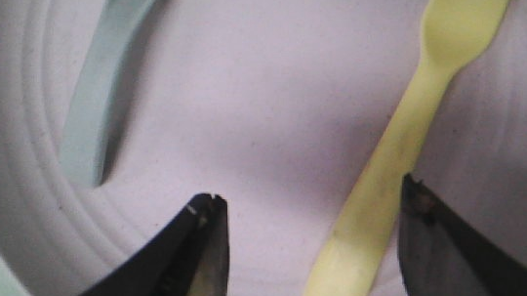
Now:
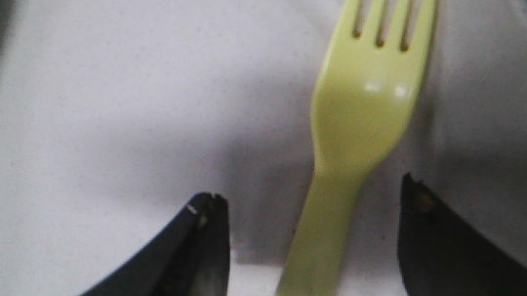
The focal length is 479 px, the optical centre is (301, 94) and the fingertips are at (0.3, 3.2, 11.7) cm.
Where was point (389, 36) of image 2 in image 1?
out of view
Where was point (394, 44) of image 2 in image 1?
out of view
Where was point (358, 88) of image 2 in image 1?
[457, 12]
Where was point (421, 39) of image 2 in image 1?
out of view
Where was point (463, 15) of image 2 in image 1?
out of view
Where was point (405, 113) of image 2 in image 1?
[489, 31]
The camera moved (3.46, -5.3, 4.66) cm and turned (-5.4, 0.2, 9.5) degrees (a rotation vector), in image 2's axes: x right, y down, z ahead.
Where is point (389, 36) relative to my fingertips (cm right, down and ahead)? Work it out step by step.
Same point in image 1: out of view, so can't triangulate
Depth ≈ 11.5 cm
Right of the camera = (x - centre x) × depth / focal length = (389 - 301) × 11.5 / 479 = 2.1 cm
Down from the camera = (y - centre y) × depth / focal length = (36 - 94) × 11.5 / 479 = -1.4 cm
Offset = (right, down, depth) - fingertips = (2.1, -1.4, 11.5) - (0.3, 3.2, 11.7) = (1.8, -4.6, -0.2) cm
Would closing now pinch that exact spot? no
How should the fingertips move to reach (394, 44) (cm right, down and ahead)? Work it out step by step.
Same point in image 1: out of view, so can't triangulate
Depth ≈ 11.5 cm
Right of the camera = (x - centre x) × depth / focal length = (394 - 301) × 11.5 / 479 = 2.2 cm
Down from the camera = (y - centre y) × depth / focal length = (44 - 94) × 11.5 / 479 = -1.2 cm
Offset = (right, down, depth) - fingertips = (2.2, -1.2, 11.5) - (0.3, 3.2, 11.7) = (1.9, -4.4, -0.2) cm
Would closing now pinch that exact spot? no
